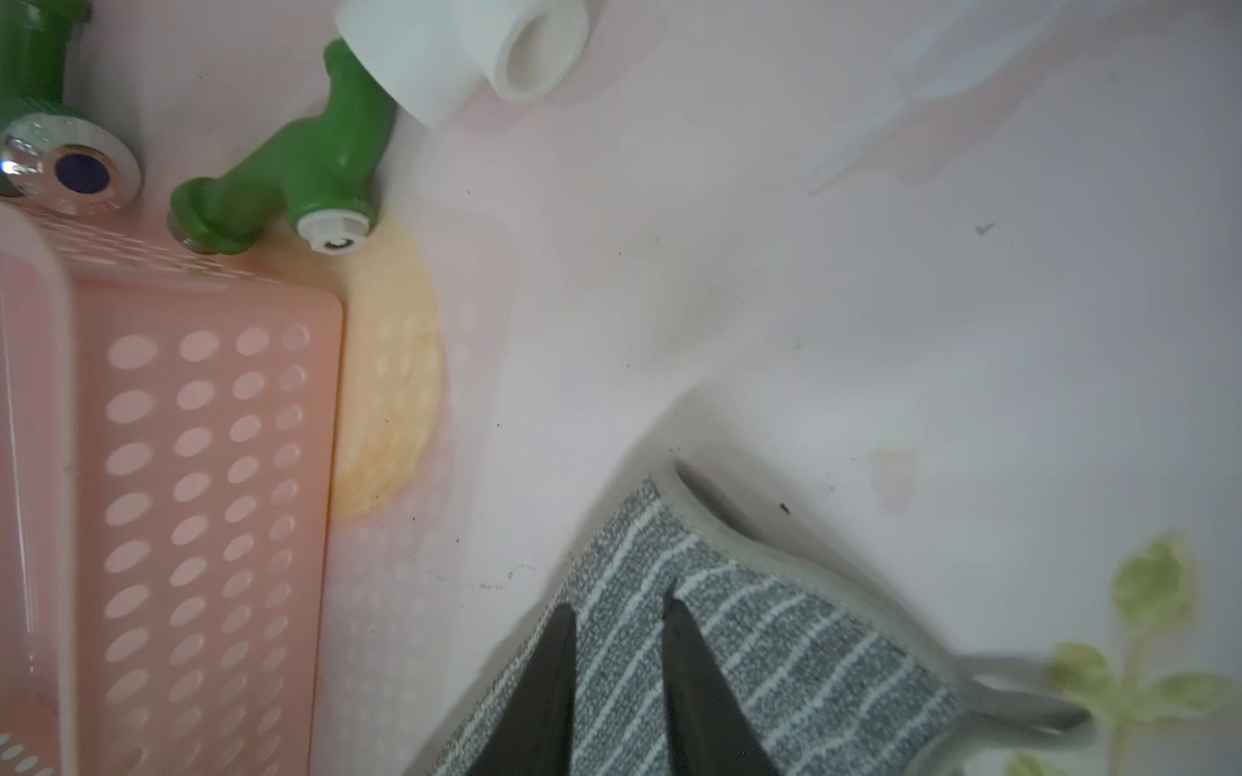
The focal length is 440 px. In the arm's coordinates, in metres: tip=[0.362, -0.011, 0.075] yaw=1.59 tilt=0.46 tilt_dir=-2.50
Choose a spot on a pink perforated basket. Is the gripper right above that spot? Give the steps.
Pink perforated basket: at (170, 359)
Spot straight below the gripper: (663, 528)
Gap right in the picture ≈ -0.135 m
Gap up in the picture ≈ 0.054 m
Picture right, in the arm's axes = (cos(yaw), sin(yaw)) = (cos(1.59), sin(1.59)) = (-0.019, 1.000)
Picture up, in the arm's axes = (-sin(yaw), cos(yaw)) = (-1.000, -0.019)
Move = gap right × picture right + gap up × picture up = -0.135 × (-0.019, 1.000) + 0.054 × (-1.000, -0.019) = (-0.051, -0.136) m
New position = tip + move = (0.362, -0.011) + (-0.051, -0.136) = (0.311, -0.147) m
Length of the move = √((-0.051)² + (-0.136)²) = 0.145 m
Lined up (within 0.02 m)? 0.145 ≥ 0.02, so no
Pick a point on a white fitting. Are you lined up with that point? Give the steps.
White fitting: at (429, 46)
Spot straight below the gripper: (663, 528)
Gap right in the picture ≈ -0.063 m
Gap up in the picture ≈ 0.136 m
Picture right, in the arm's axes = (cos(yaw), sin(yaw)) = (cos(1.59), sin(1.59)) = (-0.019, 1.000)
Picture up, in the arm's axes = (-sin(yaw), cos(yaw)) = (-1.000, -0.019)
Move = gap right × picture right + gap up × picture up = -0.063 × (-0.019, 1.000) + 0.136 × (-1.000, -0.019) = (-0.135, -0.066) m
New position = tip + move = (0.362, -0.011) + (-0.135, -0.066) = (0.227, -0.077) m
Length of the move = √((-0.135)² + (-0.066)²) = 0.150 m
Lined up (within 0.02 m)? 0.150 ≥ 0.02, so no
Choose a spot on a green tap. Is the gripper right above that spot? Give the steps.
Green tap: at (308, 171)
Spot straight below the gripper: (663, 528)
Gap right in the picture ≈ -0.124 m
Gap up in the picture ≈ 0.114 m
Picture right, in the arm's axes = (cos(yaw), sin(yaw)) = (cos(1.59), sin(1.59)) = (-0.019, 1.000)
Picture up, in the arm's axes = (-sin(yaw), cos(yaw)) = (-1.000, -0.019)
Move = gap right × picture right + gap up × picture up = -0.124 × (-0.019, 1.000) + 0.114 × (-1.000, -0.019) = (-0.112, -0.126) m
New position = tip + move = (0.362, -0.011) + (-0.112, -0.126) = (0.250, -0.137) m
Length of the move = √((-0.112)² + (-0.126)²) = 0.169 m
Lined up (within 0.02 m)? 0.169 ≥ 0.02, so no
